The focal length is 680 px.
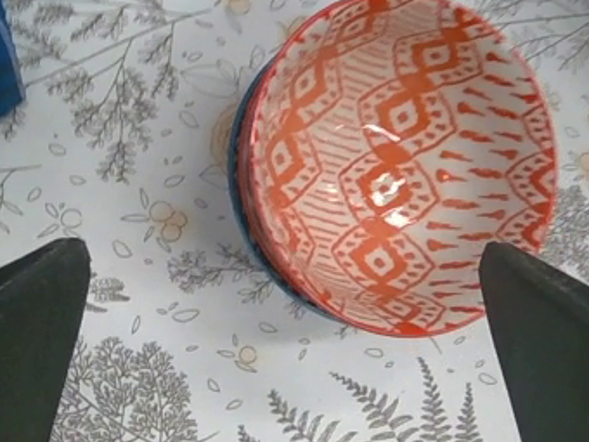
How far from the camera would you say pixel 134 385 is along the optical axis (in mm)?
284

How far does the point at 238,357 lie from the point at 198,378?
0.02 m

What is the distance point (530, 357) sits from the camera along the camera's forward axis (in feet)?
0.40

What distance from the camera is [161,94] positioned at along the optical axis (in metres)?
0.29

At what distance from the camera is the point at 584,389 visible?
10.1 cm

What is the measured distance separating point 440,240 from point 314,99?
7.5cm

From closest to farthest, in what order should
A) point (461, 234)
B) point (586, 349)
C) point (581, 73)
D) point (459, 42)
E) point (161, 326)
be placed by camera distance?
point (586, 349)
point (459, 42)
point (461, 234)
point (161, 326)
point (581, 73)

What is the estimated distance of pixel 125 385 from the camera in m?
0.28

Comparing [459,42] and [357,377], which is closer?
[459,42]

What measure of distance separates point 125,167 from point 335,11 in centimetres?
11.9

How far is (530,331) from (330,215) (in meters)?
0.15

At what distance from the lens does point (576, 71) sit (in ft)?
1.16

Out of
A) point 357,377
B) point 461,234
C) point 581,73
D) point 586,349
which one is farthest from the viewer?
point 581,73

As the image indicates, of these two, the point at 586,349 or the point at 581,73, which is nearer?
the point at 586,349

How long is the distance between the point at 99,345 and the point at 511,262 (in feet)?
0.64

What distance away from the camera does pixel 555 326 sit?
0.364 ft

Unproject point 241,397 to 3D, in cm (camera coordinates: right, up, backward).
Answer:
(-2.3, -7.5, -29.6)

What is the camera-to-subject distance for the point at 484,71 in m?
0.25

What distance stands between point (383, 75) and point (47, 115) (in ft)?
0.46

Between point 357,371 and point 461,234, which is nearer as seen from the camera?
point 461,234

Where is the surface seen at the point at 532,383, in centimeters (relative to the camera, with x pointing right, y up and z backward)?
(4.2, -2.9, -12.2)

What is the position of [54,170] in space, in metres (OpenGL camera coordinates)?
(-0.099, 0.021, -0.280)

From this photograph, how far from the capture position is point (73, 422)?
0.908 feet
